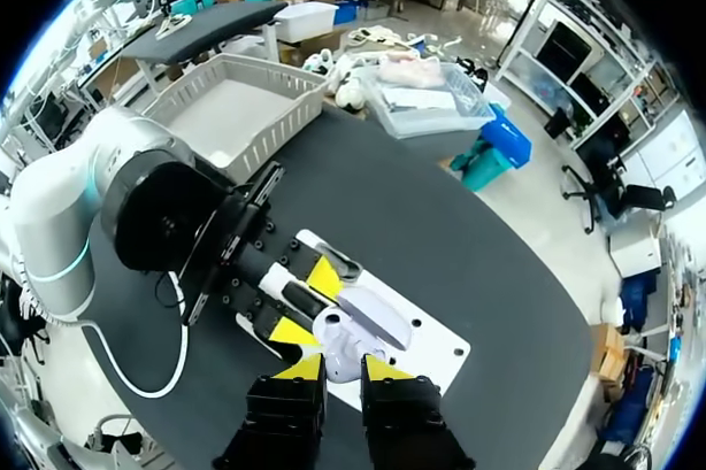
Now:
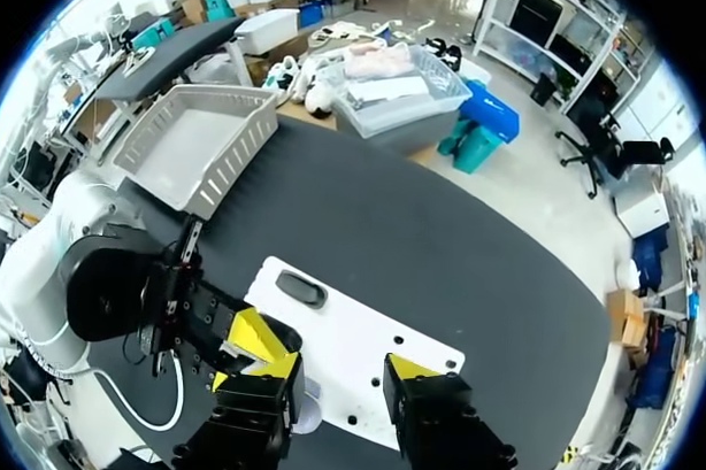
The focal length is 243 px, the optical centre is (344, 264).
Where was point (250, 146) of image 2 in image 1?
[294, 123]
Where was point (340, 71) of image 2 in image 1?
[375, 74]
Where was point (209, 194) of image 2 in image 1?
[249, 161]
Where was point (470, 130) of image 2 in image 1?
[483, 151]
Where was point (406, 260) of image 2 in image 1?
[429, 252]
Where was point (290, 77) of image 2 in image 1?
[325, 70]
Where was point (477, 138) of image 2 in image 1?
[489, 159]
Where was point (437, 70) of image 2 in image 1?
[467, 89]
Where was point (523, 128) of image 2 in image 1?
[533, 156]
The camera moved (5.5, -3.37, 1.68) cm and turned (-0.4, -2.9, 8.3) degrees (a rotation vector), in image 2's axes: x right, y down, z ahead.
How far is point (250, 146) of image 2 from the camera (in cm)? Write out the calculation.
Same point in image 1: (294, 123)
Lens distortion: too large to triangulate
Depth ≈ 34.3 cm
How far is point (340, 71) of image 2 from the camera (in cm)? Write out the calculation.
Same point in image 1: (375, 74)
Lens distortion: too large to triangulate
Depth ≈ 61.7 cm
